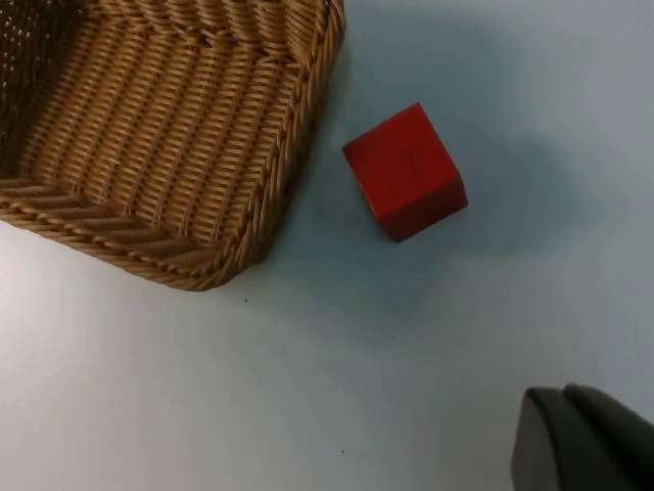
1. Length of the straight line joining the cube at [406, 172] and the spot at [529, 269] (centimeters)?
8.8 cm
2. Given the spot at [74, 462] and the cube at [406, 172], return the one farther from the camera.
The spot at [74, 462]
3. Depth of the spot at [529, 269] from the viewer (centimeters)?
34.4 cm
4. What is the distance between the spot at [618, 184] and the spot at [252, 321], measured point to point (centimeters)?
22.5 cm
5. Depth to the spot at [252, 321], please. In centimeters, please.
39.1 cm
